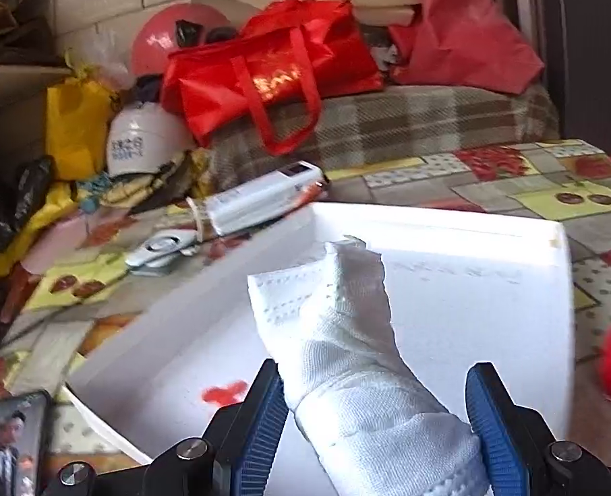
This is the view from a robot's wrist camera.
Question: From the camera, how far is the folded white cloth near x=362, y=385, in meters?
Answer: ~0.099 m

Question: how far apart the spot at pixel x=232, y=426 and the folded white cloth near x=362, y=385
I need it in meters.
Answer: ~0.034 m

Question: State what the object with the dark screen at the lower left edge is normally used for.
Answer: It looks like a phone, which is used for making calls, messaging and viewing things on its screen.

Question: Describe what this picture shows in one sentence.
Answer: A gripper with blue-lined fingers is around a rolled white cloth above a shallow white box on a patterned tabletop, with bags and other clutter behind.

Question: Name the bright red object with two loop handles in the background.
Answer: A tote bag

